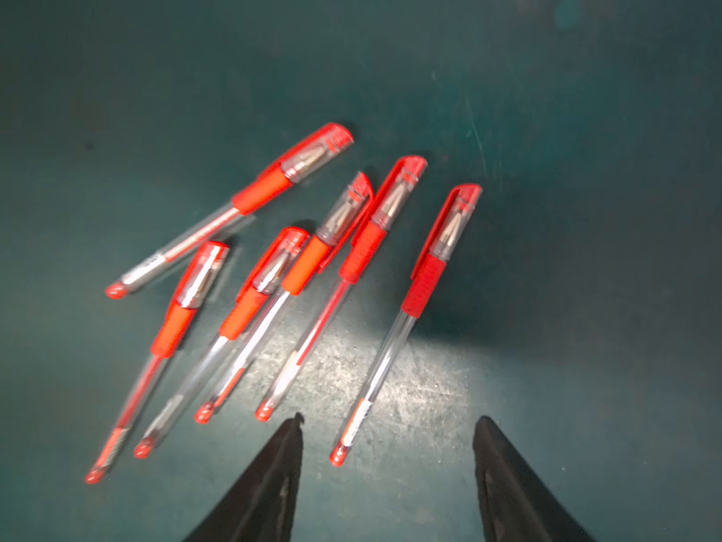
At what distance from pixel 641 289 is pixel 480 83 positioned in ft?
0.399

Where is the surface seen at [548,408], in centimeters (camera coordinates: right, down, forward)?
(9.6, 6.5, 15.0)

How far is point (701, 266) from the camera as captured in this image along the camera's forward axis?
13.3 centimetres

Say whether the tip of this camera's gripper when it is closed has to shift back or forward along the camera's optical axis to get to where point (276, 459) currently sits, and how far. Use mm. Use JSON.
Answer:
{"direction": "back", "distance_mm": 18}

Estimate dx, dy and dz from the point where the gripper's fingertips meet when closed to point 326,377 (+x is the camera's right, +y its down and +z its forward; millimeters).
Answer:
(-25, 5, 71)

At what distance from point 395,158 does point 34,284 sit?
215 millimetres

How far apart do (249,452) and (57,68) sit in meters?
0.220

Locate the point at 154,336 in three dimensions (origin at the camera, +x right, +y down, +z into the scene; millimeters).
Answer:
(-114, 34, 179)

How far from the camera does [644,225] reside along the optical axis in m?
0.136

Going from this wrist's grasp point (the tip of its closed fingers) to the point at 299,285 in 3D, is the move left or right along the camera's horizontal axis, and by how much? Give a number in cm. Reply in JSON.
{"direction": "left", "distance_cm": 3.8}

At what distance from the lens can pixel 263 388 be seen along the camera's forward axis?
0.172 m

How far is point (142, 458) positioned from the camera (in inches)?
7.35

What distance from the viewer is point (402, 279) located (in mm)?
156

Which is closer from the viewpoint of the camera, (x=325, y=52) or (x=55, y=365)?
(x=325, y=52)

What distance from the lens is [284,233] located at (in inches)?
6.19

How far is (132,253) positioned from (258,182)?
8.4 centimetres

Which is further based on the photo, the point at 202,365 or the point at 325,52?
the point at 202,365

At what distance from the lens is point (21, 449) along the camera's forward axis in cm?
19.9

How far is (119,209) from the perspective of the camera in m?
0.175

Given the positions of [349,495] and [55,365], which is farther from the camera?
[55,365]

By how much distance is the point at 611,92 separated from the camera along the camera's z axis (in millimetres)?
134

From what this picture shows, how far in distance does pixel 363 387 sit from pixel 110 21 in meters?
0.223

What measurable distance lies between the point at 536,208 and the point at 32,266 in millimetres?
277

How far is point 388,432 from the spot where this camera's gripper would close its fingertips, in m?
0.075

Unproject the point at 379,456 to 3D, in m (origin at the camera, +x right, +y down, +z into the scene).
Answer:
(0.011, 0.093, 0.166)
